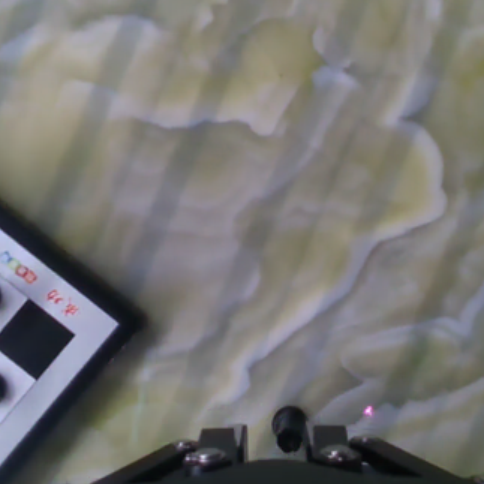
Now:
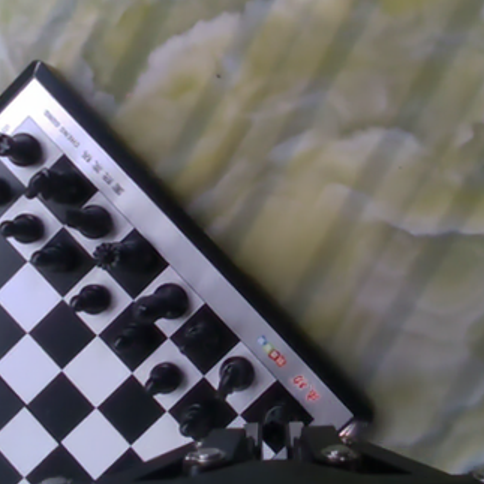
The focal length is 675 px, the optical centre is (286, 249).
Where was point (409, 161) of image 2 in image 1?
[151, 50]
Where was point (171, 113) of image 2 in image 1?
out of view
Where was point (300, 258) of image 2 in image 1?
[46, 166]
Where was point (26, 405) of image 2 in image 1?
out of view
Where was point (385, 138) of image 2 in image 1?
[123, 26]
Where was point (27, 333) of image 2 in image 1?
out of view
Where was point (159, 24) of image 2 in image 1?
out of view
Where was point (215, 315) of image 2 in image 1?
out of view
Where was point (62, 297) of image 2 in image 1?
out of view
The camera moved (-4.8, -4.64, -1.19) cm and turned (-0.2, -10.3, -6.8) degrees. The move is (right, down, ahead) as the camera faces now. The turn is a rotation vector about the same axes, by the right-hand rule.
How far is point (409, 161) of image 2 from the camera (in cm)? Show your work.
Match in image 1: (151, 50)
Lens distortion: small
Without the rotation = (151, 50) rotated by (0.2, 10.3, 6.8) degrees = (298, 43)
Parallax in y = 43 - 161 = -118 px
Pixels from centre = 43 - 249 = -206 px
Depth = (focal length · move down - pixels from centre · move ahead) / parallax = (675 · (-4.64) - (-206) · (-1.19)) / (-118) = (-3132 - 245.14) / (-118) = -3377.14 / (-118) = 28.6 cm
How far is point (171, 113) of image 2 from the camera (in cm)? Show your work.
Match in image 1: out of view, so can't triangulate
Estimated depth ≈ 30.3 cm
